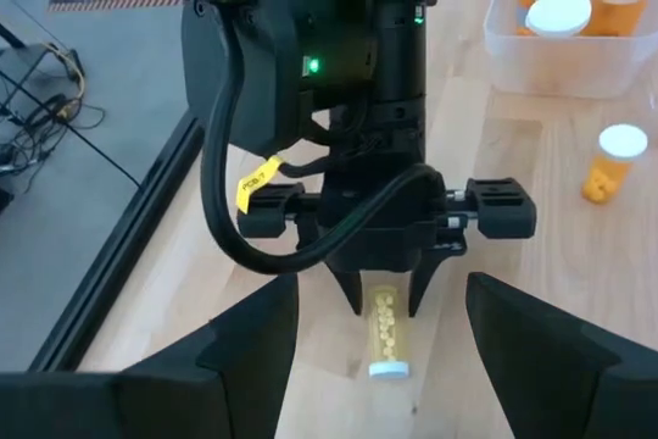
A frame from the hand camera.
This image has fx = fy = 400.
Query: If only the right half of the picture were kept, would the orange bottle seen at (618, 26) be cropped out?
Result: no
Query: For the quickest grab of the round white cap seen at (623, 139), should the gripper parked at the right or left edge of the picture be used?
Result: right
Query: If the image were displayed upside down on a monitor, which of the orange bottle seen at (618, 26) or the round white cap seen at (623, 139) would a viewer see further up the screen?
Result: the round white cap
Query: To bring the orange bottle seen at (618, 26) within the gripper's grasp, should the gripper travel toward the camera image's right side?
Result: yes
